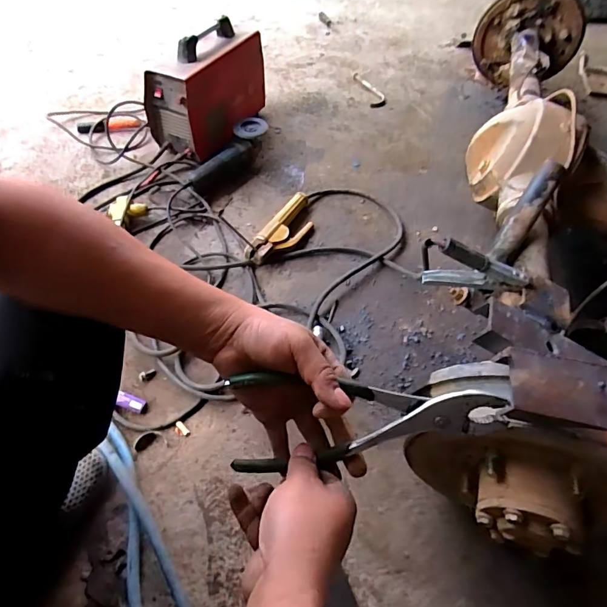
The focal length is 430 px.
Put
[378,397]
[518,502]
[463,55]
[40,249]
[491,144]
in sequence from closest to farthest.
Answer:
[40,249]
[378,397]
[518,502]
[491,144]
[463,55]

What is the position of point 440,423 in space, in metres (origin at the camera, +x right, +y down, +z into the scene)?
(0.116, 0.101, 0.389)

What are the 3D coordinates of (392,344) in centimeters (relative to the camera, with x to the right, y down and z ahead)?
(17.0, 7.7, 85.9)

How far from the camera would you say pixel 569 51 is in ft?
4.191

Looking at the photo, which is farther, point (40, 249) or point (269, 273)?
point (269, 273)

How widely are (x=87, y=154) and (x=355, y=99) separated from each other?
83.7 centimetres

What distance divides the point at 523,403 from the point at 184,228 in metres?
0.820

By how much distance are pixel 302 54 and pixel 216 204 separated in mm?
879

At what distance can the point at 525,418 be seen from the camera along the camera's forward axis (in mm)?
459

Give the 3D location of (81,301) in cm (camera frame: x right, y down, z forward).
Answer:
(-19.3, -0.2, 36.5)

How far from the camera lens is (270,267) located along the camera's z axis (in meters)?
0.957

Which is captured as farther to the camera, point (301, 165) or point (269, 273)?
point (301, 165)

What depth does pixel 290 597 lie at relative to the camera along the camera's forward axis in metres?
0.275

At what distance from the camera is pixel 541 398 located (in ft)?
1.428

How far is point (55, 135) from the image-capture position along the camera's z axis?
1.210 metres

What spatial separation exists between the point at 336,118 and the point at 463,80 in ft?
1.508

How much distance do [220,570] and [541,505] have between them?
425mm

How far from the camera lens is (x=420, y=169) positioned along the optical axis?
114.7 centimetres

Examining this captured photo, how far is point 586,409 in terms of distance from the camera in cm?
43.0

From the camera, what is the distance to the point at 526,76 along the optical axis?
1058 millimetres

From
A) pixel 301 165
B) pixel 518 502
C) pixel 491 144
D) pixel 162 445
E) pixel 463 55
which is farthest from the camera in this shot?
pixel 463 55

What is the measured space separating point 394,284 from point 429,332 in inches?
5.05

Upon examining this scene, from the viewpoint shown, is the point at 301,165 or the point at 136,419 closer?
the point at 136,419
